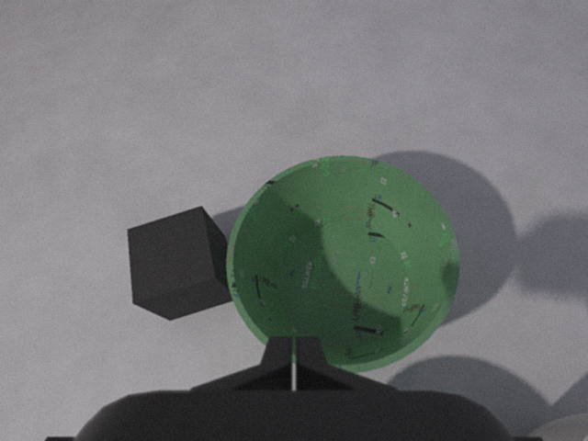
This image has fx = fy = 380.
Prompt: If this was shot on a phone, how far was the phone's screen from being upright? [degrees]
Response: 63 deg

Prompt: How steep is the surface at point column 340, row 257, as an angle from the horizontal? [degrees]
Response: 0 deg

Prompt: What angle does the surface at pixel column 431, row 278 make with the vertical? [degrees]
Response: 15 deg

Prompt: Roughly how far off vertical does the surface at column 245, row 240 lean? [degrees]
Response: 11 deg

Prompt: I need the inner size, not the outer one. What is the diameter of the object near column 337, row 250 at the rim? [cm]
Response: 14.3 centimeters

